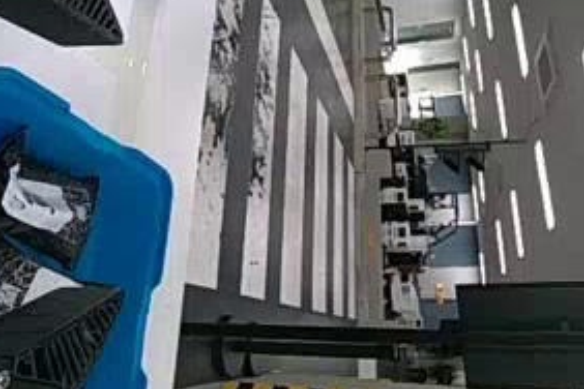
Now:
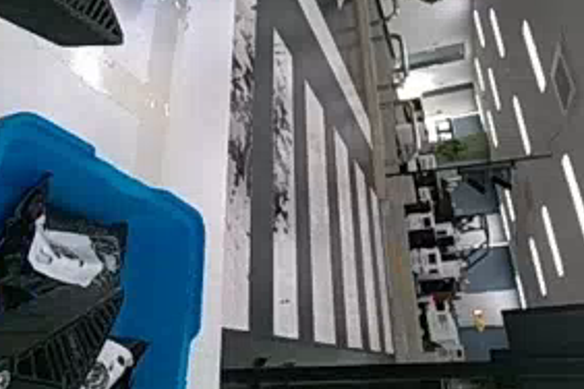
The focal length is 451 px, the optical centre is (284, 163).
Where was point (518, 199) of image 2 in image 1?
[490, 182]
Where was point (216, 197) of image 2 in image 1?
[188, 158]
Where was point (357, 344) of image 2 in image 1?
[321, 309]
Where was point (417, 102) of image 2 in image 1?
[402, 77]
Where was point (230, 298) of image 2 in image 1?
[198, 257]
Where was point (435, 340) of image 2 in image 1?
[397, 310]
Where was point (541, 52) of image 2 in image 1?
[528, 38]
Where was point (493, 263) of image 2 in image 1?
[460, 241]
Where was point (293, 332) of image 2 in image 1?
[259, 293]
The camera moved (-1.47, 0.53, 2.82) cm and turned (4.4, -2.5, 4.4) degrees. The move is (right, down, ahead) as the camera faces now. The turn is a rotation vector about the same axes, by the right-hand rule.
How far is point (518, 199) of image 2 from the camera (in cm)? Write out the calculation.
In image 1: (490, 182)
Lens distortion: small
With the camera's turn undone = (490, 182) rotated by (-4.4, 2.5, -4.4) degrees = (518, 201)
Parallax in y = 201 - 199 = 2 px, too small to triangulate
Estimated depth ≈ 924.2 cm
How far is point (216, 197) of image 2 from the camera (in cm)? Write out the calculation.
In image 1: (188, 158)
Lens distortion: small
With the camera's turn undone = (188, 158) rotated by (-4.4, 2.5, -4.4) degrees = (209, 199)
Parallax in x = 209 - 216 = -7 px, too small to triangulate
Estimated depth ≈ 65.8 cm
